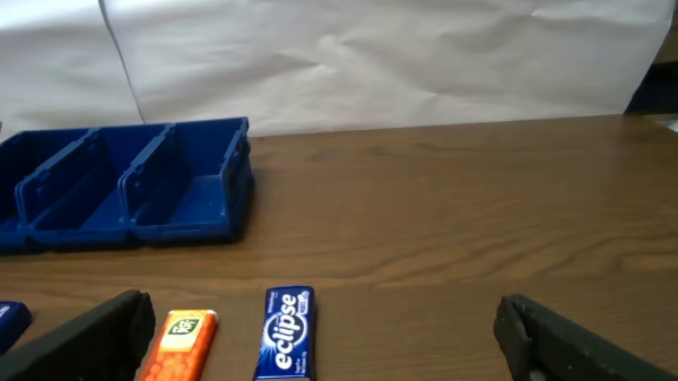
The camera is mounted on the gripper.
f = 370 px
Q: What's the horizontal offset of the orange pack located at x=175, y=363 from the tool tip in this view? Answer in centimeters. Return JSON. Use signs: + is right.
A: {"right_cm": -10.6}
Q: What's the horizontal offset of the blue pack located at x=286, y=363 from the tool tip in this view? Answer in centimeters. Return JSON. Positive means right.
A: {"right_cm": -2.9}
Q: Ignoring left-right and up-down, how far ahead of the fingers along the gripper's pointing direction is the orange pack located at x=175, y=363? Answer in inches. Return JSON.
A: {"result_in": 3.4}
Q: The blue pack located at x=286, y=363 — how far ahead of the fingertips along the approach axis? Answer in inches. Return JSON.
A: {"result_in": 3.2}
